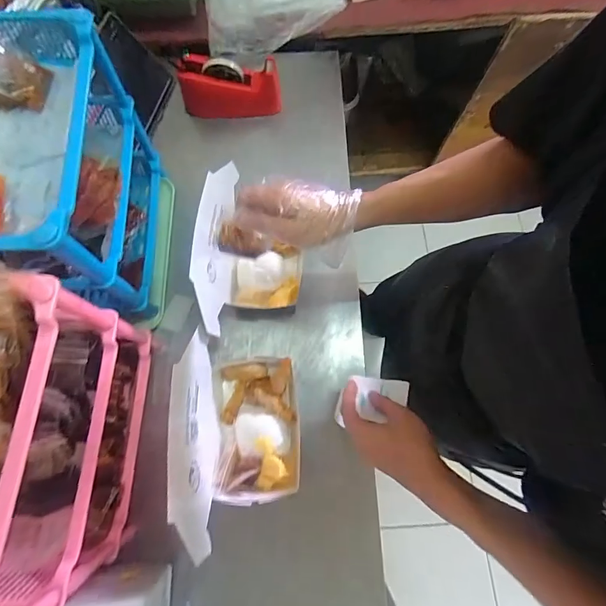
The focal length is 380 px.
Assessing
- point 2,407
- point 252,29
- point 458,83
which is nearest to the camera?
point 2,407

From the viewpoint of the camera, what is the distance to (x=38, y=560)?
444 millimetres

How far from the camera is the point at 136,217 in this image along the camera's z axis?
0.683 m

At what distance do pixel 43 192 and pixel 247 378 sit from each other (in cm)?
39.4

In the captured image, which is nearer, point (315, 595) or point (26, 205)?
point (26, 205)

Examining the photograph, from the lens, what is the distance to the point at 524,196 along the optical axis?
1.338 feet

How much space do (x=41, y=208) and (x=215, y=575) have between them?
22.51 inches

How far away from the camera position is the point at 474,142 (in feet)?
3.770

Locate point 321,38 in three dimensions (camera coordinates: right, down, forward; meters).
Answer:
(0.043, -0.600, 0.792)

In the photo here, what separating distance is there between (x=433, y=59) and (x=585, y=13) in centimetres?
60.4

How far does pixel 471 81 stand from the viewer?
4.814 ft

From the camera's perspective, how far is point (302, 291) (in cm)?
69.9

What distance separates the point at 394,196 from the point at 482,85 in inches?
32.60

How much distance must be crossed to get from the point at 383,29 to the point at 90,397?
93.6 centimetres

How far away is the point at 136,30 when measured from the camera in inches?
31.08

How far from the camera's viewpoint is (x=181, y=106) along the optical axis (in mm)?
785

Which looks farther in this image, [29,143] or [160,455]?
[160,455]

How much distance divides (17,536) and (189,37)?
959mm

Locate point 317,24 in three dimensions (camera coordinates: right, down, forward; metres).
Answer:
(0.034, -0.625, 0.780)

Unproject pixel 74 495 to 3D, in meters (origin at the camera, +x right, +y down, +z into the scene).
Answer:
(-0.261, 0.214, 0.454)

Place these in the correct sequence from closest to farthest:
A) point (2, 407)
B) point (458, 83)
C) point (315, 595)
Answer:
point (2, 407) → point (315, 595) → point (458, 83)

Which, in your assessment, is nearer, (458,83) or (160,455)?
(160,455)

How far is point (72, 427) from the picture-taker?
1.499 ft
